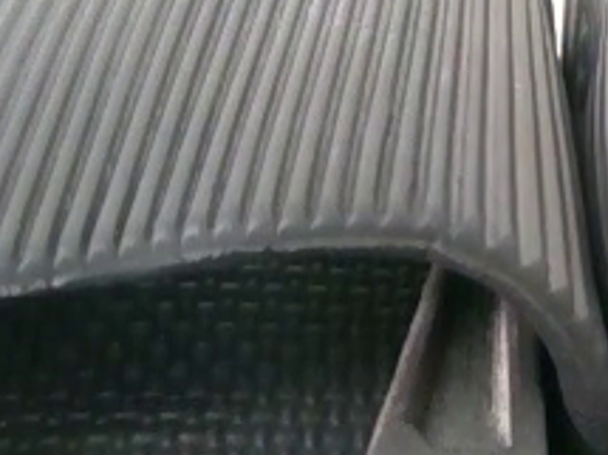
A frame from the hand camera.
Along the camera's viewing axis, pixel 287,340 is 9.9 centimeters out.
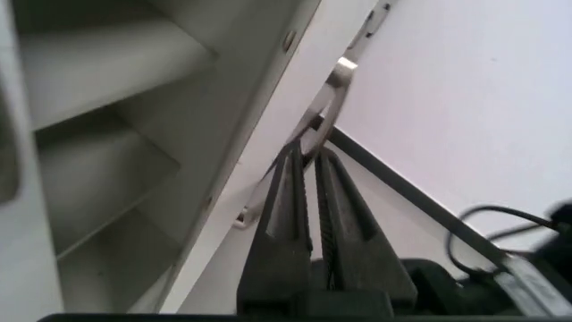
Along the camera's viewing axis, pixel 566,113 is 68.2 centimeters out.
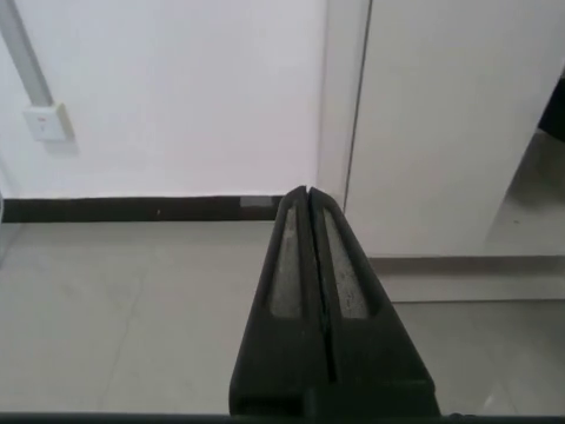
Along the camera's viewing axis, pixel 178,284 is 84.1 centimeters out.
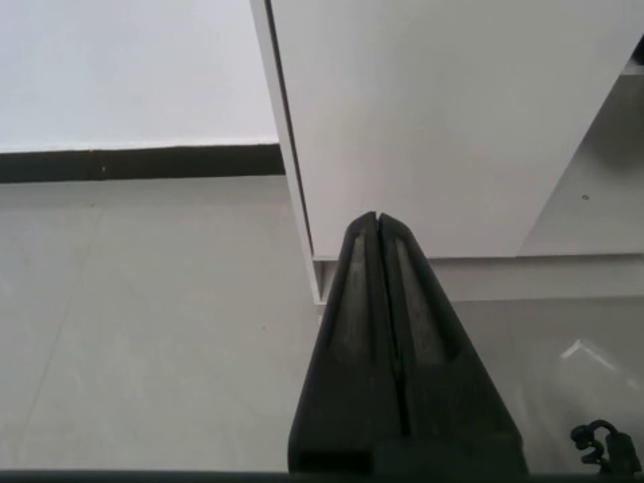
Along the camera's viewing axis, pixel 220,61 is 65.4 centimeters out.
